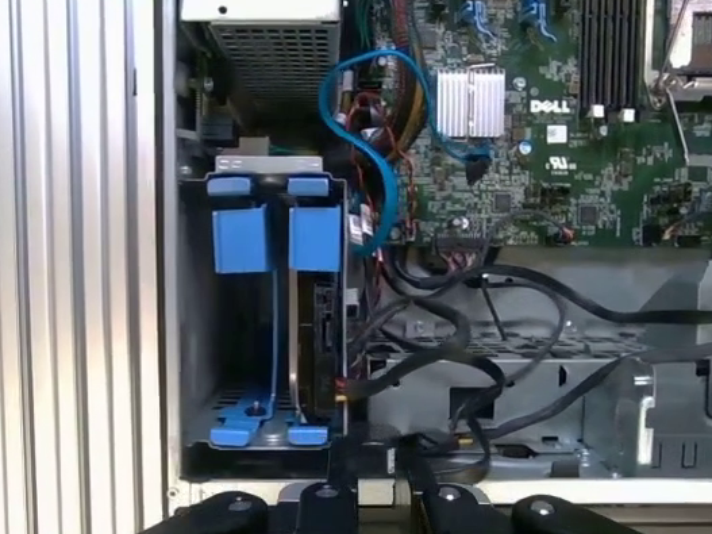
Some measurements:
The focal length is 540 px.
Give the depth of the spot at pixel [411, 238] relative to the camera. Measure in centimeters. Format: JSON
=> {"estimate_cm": 35.5}
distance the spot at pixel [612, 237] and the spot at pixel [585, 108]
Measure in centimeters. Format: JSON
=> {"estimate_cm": 8.7}
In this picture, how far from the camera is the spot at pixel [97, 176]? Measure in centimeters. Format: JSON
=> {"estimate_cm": 35.9}
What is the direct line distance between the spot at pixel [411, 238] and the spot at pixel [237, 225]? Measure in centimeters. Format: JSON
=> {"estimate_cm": 16.1}
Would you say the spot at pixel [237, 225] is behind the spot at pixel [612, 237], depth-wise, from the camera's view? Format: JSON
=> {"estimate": false}
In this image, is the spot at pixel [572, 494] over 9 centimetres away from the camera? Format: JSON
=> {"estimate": true}
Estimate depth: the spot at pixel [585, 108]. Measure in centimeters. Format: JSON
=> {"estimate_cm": 36.1}
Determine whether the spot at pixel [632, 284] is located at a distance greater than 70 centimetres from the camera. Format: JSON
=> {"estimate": false}
